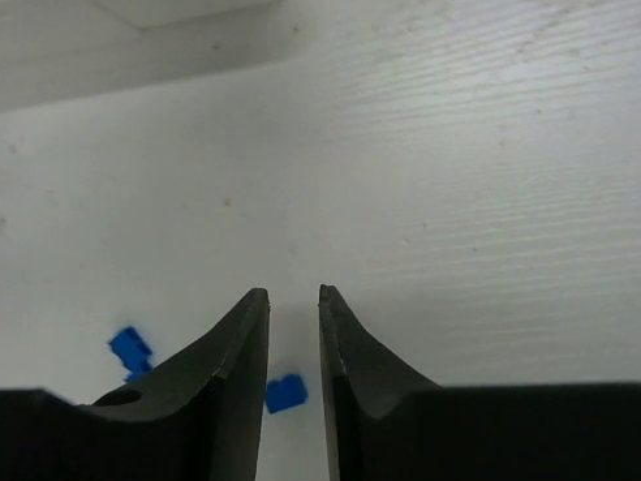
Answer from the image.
How much extra depth does point (34, 385) have over point (618, 369) in cm?
Answer: ~4.5 cm
How much extra depth does point (116, 308) have over point (622, 123) in cm?
Answer: ~4.0 cm
How much extra depth does point (527, 39) have over point (418, 459) in cm?
Answer: ~14.6 cm
Point (618, 369) to point (116, 308), how far in cm?
Answer: ~20.0 cm
How far away from the viewer does point (205, 9) sit in cm?
Answer: ~19.2 cm
How far is point (527, 39) away from point (34, 385) in cm?
Answer: ~25.2 cm
Find the real distance, not the image one, between point (622, 123) and point (418, 459). I need it in cm.
Answer: ~18.3 cm
